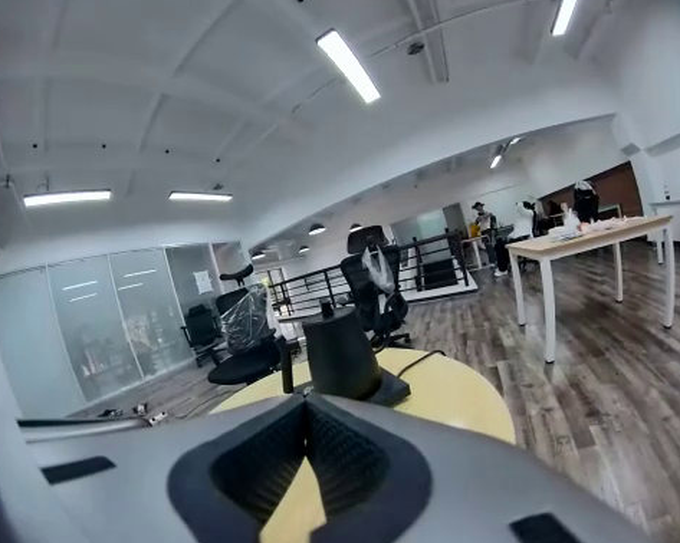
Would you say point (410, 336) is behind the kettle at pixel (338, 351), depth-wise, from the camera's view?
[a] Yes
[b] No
a
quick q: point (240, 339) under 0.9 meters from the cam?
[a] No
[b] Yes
a
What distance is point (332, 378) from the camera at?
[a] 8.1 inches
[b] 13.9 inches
b
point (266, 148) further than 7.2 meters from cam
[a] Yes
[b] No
b
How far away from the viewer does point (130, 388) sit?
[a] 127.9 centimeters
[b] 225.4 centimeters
b
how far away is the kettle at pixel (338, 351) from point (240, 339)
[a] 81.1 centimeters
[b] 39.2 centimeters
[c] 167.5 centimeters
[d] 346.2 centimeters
c
